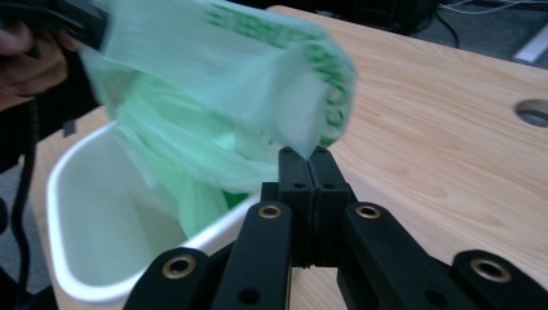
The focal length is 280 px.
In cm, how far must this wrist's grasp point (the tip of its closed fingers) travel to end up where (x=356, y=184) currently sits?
21.1

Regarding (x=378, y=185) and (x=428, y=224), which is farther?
(x=378, y=185)

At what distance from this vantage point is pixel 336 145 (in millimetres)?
346

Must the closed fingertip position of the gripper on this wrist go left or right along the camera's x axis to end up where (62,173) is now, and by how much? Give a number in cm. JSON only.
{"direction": "left", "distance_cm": 13.9}

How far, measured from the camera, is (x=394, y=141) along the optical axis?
0.333 meters

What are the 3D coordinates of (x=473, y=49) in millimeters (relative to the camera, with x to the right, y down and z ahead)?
(986, -518, 1373)

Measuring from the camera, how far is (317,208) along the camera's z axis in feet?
0.261

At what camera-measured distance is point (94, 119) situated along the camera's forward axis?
1.630ft

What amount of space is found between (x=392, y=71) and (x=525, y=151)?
19.6cm

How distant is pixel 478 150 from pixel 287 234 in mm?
327

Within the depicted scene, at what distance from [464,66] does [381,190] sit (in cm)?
25.0

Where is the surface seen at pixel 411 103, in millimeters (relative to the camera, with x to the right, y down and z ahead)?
(182, -67, 368)

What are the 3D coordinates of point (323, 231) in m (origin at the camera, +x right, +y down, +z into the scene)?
(0.014, 0.022, 0.080)

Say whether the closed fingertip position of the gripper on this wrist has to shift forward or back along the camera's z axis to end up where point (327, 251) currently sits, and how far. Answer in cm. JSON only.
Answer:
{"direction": "back", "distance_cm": 3.1}

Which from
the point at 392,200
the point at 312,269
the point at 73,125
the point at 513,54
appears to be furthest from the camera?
the point at 513,54

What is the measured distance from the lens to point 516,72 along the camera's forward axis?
36.9 centimetres

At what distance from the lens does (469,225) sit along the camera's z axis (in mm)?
254

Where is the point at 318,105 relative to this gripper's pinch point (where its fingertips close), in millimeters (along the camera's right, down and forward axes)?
(8, -25, -6)

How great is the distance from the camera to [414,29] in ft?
5.138

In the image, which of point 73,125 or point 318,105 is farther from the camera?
point 73,125

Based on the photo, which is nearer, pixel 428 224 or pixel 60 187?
pixel 60 187

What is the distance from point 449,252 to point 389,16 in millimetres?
1486

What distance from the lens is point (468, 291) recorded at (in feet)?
0.170

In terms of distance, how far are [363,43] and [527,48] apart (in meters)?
1.295

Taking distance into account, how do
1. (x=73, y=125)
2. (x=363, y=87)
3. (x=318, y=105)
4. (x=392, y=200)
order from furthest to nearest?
(x=73, y=125) > (x=363, y=87) > (x=392, y=200) > (x=318, y=105)

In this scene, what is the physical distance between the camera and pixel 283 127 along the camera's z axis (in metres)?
0.113

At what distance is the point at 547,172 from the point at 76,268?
38.8cm
